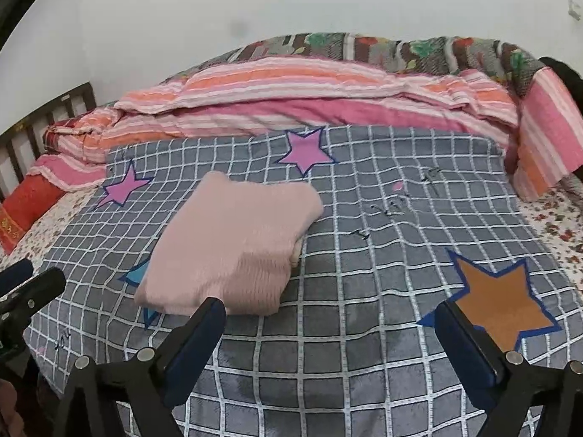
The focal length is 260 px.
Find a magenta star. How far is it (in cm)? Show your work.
Pixel: (305, 154)
Edges: (277, 160), (320, 145)
Span in the image = √((320 − 277)² + (160 − 145)²) = 46 px
Actual span ≈ 9.2 cm
Depth = focal length × actual span ÷ span in the image = 260 × 9.2 ÷ 46 = 52.0 cm
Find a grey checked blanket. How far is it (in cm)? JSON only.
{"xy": [335, 391], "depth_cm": 20.2}
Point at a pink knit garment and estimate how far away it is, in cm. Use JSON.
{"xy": [228, 247], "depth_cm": 26.7}
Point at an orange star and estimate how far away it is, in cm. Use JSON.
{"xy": [499, 302], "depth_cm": 24.8}
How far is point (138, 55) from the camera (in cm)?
61.0
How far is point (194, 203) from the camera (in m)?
0.347
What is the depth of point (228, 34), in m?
0.575
